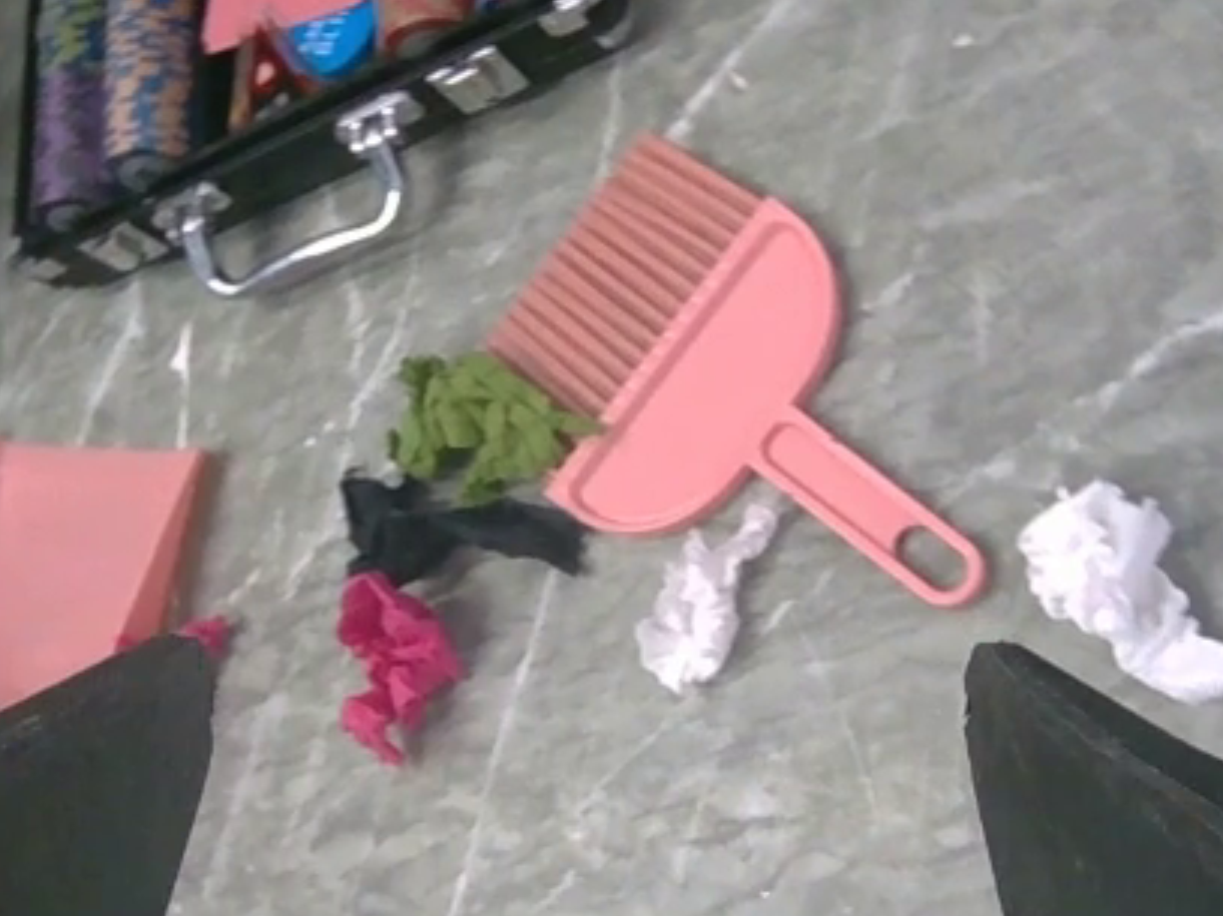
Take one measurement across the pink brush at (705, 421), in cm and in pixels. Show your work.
Actual span ≈ 9.9 cm
Endpoints: (554, 499), (829, 358)
Span in the image = √((829 − 554)² + (499 − 358)²) = 309 px
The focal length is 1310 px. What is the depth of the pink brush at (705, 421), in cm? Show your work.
Depth = focal length × actual span / span in the image = 1310 × 9.9 / 309 = 42.0 cm
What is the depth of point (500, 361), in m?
0.443
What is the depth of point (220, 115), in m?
0.549
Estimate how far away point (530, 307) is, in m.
0.454
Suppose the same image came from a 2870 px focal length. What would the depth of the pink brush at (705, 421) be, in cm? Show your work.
Depth = focal length × actual span / span in the image = 2870 × 9.9 / 309 = 92.0 cm
